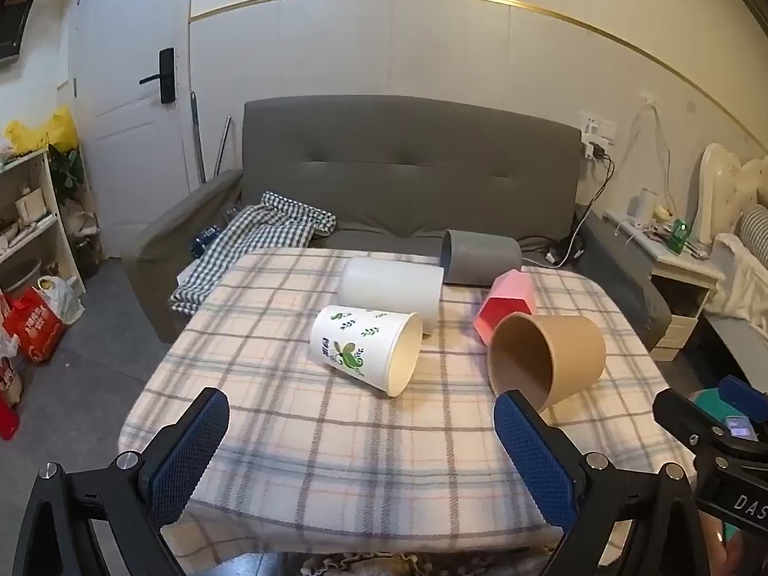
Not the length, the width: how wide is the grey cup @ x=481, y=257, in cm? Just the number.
6.9
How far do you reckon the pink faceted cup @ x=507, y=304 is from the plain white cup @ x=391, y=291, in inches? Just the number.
4.5
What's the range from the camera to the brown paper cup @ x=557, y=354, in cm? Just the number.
20.2
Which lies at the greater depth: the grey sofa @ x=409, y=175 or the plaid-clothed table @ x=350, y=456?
grey sofa
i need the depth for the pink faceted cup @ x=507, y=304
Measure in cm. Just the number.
29.3
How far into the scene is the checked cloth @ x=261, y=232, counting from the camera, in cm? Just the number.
86.6
